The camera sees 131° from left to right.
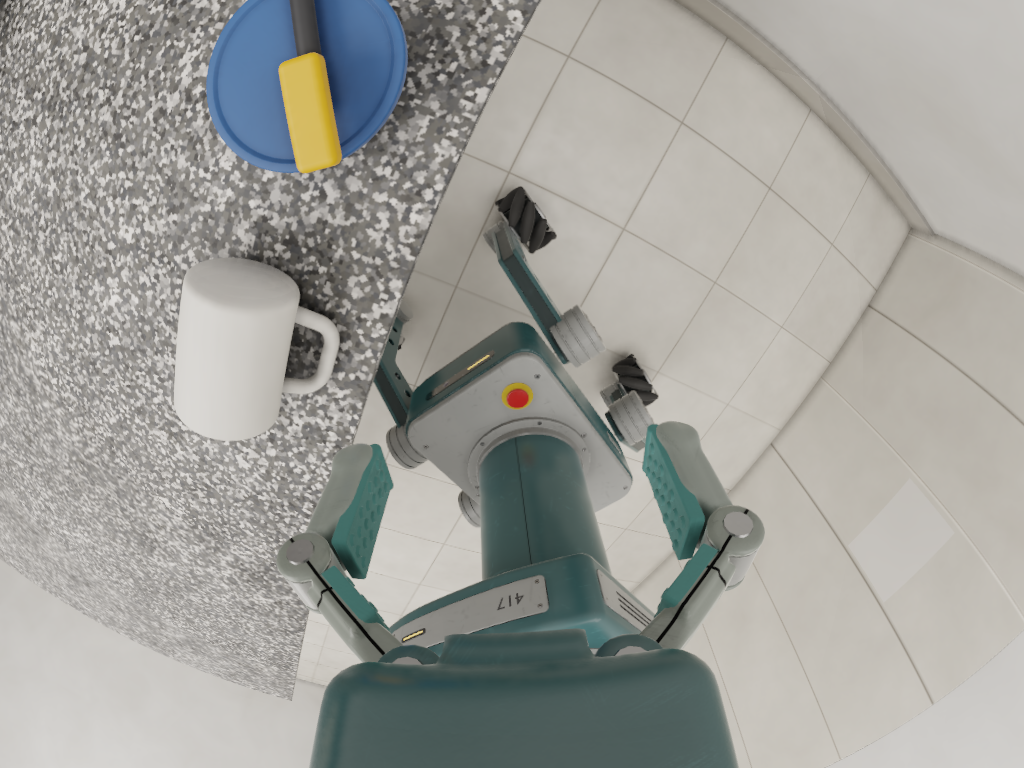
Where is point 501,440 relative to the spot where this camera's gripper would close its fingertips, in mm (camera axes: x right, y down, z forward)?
(-17, 68, 570)

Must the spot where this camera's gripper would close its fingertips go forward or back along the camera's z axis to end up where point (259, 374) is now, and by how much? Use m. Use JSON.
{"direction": "forward", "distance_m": 0.119}

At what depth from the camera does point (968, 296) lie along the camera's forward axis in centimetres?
77.2

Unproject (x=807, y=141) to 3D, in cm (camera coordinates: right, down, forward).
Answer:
(77.5, -63.6, 87.3)

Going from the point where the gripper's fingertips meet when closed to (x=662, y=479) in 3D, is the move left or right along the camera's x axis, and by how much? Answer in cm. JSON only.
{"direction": "right", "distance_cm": 3.6}

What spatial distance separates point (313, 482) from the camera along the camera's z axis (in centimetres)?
36.7

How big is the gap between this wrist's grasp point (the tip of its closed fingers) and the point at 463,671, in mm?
70

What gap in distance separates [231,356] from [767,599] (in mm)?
1536

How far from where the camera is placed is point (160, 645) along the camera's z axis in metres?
0.589

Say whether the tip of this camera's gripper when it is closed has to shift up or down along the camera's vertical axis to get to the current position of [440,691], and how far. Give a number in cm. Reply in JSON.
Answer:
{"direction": "down", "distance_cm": 2.1}

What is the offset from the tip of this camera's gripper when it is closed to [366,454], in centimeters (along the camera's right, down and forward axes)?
(-3.8, -0.1, -0.9)

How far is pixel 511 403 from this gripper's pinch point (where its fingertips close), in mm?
546

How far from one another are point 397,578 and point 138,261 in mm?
1650

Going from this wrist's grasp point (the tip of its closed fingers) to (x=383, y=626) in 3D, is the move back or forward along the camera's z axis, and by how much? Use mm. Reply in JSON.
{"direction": "back", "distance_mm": 43}

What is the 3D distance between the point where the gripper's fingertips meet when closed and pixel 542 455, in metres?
0.533

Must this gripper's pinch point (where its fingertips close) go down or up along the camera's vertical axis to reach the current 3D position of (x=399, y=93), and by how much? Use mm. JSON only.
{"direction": "up", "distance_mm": 158}

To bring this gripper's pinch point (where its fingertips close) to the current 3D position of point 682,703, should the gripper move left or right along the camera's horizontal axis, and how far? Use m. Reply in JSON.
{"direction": "right", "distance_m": 0.021}

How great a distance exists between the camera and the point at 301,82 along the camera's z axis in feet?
0.477

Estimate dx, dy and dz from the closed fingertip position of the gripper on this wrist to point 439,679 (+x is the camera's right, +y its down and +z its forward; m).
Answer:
(-0.010, 0.020, -0.068)

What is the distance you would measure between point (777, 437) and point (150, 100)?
172.6 cm
